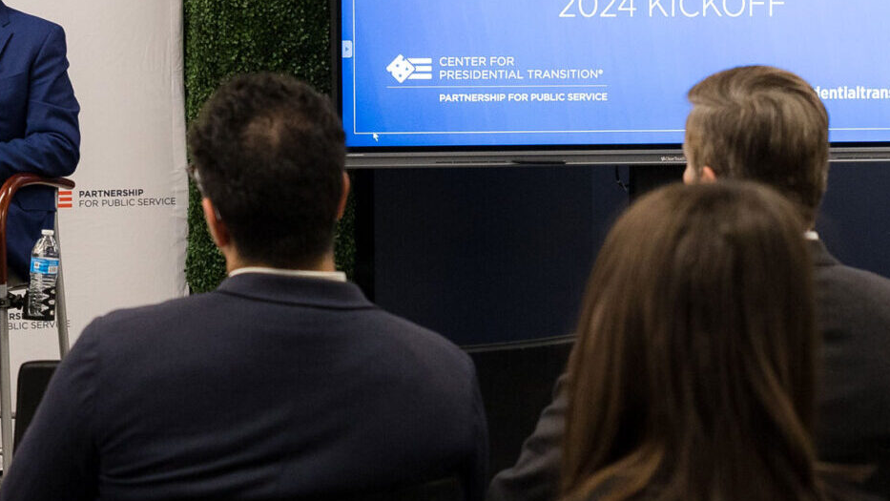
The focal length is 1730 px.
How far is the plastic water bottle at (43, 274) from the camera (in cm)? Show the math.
Edges: (47, 229), (38, 320)
Real span ≈ 20.8 cm
Apparent span = √((47 − 38)² + (320 − 229)²) = 91 px
Distance = focal length × real span / apparent span = 1730 × 20.8 / 91 = 395.4 cm
